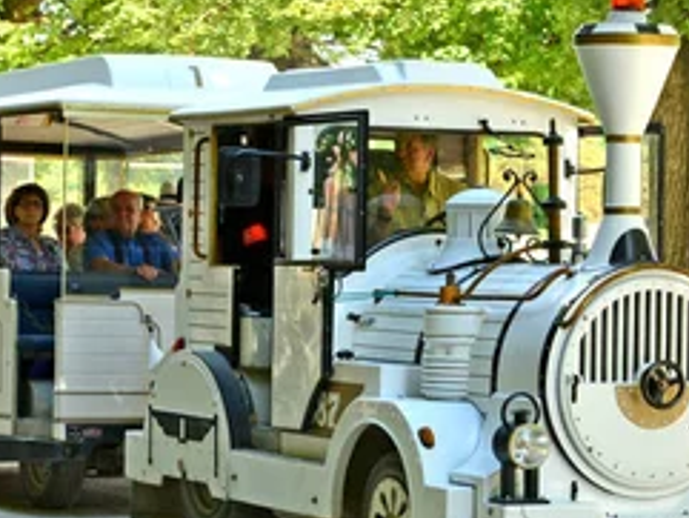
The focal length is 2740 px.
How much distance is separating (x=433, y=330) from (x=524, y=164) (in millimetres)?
2065

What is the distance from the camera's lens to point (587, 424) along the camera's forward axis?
42.5 ft

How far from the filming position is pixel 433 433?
13.1 m

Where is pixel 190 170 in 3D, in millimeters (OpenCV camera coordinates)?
(-899, -517, 15940)

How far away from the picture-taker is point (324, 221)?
1451 cm

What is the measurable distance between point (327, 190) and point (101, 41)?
16.3 metres

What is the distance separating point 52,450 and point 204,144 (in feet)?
8.61

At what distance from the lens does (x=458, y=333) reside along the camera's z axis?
1342cm

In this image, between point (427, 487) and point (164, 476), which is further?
point (164, 476)

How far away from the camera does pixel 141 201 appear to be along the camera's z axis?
61.9 feet

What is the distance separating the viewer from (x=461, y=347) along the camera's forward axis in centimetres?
1341

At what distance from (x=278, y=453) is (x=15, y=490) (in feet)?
17.0

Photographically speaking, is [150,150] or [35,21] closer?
[150,150]

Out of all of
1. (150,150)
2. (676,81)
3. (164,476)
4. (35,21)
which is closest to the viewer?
(164,476)

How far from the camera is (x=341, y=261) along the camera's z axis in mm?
14327

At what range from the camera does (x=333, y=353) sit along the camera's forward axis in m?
14.3

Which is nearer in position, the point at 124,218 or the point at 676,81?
the point at 124,218

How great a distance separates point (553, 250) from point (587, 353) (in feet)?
4.48

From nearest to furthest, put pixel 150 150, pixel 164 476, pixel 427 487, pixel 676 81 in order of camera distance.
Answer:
pixel 427 487 → pixel 164 476 → pixel 150 150 → pixel 676 81

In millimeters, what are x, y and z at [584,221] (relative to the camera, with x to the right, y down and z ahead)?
(1279, -198, 14715)

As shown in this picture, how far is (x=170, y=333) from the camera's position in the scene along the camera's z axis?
57.8 ft

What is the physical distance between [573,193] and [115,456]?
12.6 feet

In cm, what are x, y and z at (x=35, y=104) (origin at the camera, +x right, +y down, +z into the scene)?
(-200, -100, 1770)
